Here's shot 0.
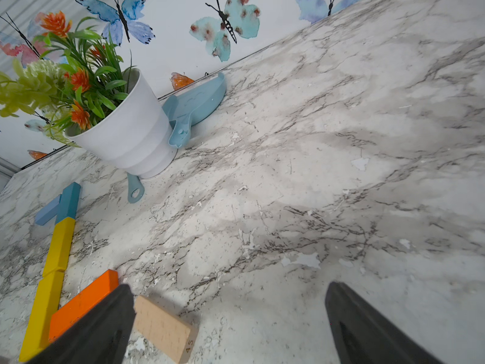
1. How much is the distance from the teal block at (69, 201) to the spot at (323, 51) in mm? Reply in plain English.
distance from the teal block at (69, 201) to the spot at (323, 51) is roughly 511 mm
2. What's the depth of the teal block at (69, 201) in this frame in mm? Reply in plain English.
In camera coordinates, the teal block at (69, 201) has a depth of 354 mm.
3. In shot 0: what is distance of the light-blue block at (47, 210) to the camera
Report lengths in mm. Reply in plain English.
The camera's distance to the light-blue block at (47, 210) comes out to 368 mm.
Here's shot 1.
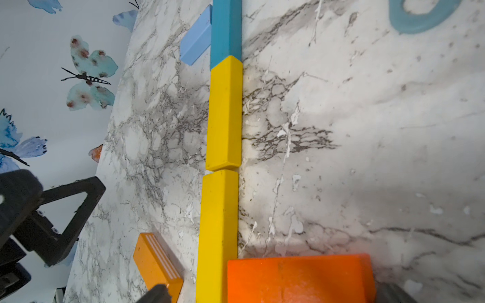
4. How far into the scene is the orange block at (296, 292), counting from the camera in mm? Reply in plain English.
The z-distance from the camera to the orange block at (296, 292) is 107 mm.
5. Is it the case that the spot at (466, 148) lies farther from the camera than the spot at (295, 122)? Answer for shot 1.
no
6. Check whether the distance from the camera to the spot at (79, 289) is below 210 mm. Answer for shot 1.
no
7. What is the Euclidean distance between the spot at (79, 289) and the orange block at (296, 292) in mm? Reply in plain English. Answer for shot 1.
The real-world distance between the spot at (79, 289) and the orange block at (296, 292) is approximately 494 mm.
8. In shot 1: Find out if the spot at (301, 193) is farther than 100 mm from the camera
yes
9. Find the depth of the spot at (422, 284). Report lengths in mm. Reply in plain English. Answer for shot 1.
The camera is separated from the spot at (422, 284) by 83 mm.
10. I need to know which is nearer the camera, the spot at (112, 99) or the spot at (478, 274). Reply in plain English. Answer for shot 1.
Of the spot at (112, 99) and the spot at (478, 274), the shallower in depth is the spot at (478, 274).
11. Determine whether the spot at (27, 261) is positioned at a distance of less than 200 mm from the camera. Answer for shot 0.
no
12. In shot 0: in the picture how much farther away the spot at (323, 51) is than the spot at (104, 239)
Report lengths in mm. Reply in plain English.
The spot at (323, 51) is farther from the camera than the spot at (104, 239) by 51 mm.
